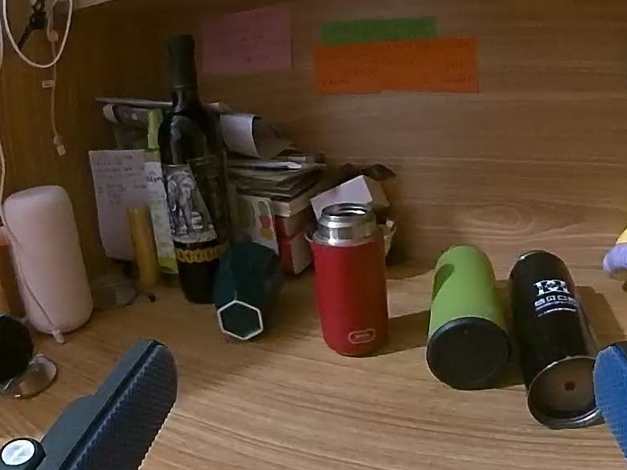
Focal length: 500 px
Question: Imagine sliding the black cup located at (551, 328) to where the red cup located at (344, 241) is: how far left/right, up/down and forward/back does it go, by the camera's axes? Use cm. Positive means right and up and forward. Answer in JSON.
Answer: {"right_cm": -15.4, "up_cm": 6.0, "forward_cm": 6.8}

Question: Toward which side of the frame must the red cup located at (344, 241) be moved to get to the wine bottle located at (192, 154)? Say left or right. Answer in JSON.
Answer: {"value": "left"}

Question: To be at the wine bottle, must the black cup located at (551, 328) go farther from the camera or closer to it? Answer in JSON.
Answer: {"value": "farther"}

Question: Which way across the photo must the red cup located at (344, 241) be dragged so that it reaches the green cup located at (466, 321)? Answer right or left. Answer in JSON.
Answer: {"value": "right"}

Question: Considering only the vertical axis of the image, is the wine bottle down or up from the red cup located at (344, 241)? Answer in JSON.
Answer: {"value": "up"}

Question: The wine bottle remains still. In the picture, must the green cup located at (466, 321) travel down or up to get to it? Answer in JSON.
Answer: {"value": "up"}

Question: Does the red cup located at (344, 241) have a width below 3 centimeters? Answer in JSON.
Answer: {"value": false}

